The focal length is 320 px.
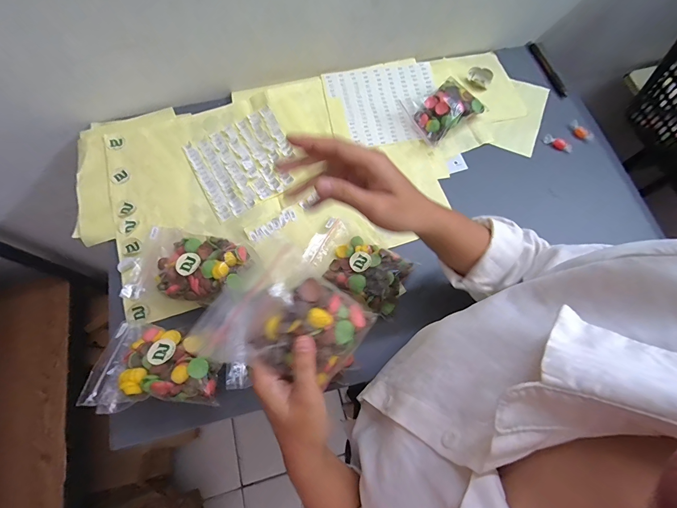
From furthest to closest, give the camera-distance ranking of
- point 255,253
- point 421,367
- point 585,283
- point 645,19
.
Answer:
point 645,19
point 255,253
point 421,367
point 585,283

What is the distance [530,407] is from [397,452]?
126 mm

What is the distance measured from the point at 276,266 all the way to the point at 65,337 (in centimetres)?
78.5

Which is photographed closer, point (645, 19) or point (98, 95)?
point (98, 95)

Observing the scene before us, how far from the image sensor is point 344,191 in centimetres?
26.0

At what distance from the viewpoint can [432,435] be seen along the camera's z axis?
0.777 ft

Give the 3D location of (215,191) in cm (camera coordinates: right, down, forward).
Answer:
(-18.8, -9.5, 50.1)

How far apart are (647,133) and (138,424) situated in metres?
1.034

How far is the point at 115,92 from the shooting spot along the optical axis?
517mm

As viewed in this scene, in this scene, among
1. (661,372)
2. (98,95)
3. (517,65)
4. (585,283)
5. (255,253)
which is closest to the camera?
(661,372)

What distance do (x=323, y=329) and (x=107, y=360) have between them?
28.1 cm

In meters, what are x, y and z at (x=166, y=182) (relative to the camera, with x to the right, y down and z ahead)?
(-0.267, -0.110, 0.510)

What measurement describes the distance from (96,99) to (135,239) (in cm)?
24.1

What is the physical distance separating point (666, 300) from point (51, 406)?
1135mm

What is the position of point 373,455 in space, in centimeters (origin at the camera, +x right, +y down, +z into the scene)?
(3.0, 17.4, 27.7)

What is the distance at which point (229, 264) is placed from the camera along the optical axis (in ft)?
1.300

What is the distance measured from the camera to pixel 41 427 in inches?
30.76

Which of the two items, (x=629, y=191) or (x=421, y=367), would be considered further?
(x=629, y=191)

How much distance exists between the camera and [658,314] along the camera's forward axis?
0.593 feet

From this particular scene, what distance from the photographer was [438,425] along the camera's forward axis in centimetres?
23.8

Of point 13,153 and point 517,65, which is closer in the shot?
point 517,65

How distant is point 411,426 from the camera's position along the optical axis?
251 millimetres

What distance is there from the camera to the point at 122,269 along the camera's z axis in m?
0.456
